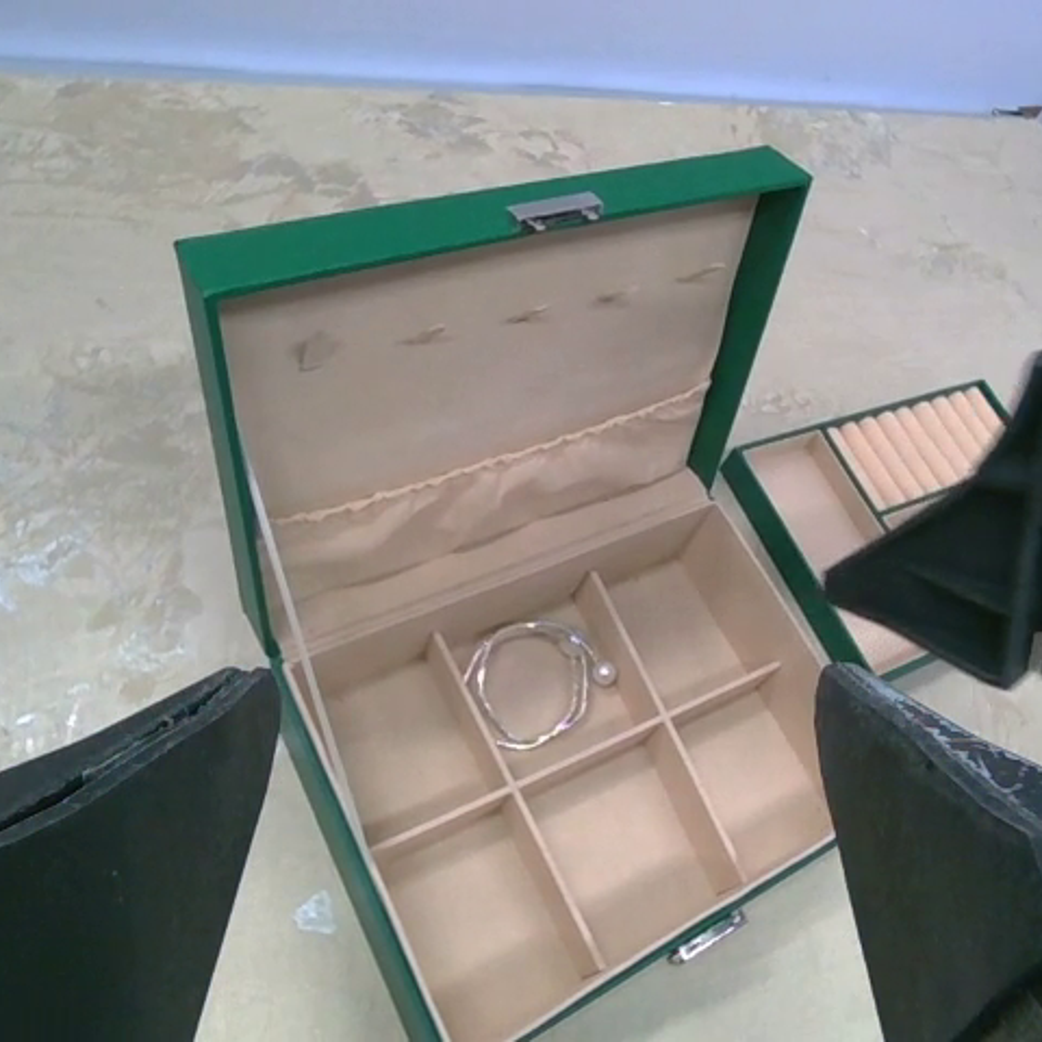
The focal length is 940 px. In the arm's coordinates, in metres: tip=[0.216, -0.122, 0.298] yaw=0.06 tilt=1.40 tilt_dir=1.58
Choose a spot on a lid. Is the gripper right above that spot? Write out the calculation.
Lid: at (478, 352)
Where the gripper would land: (400, 923)
Gap right in the image ~ 0.000 m
Gap up in the image ~ 0.179 m
Image right, in the arm's axes = (cos(yaw), sin(yaw)) = (cos(0.06), sin(0.06)) = (0.998, 0.060)
Image up, in the arm's axes = (-sin(yaw), cos(yaw)) = (-0.060, 0.998)
Move = gap right * image right + gap up * image up = 0.000 * (0.998, 0.060) + 0.179 * (-0.060, 0.998) = (-0.011, 0.179) m
New position = tip + move = (0.216, -0.122) + (-0.011, 0.179) = (0.205, 0.057) m
Length of the move = sqrt((-0.011)**2 + 0.179**2) = 0.179 m
Lined up (within 0.02 m)? 0.179 >= 0.02, so no
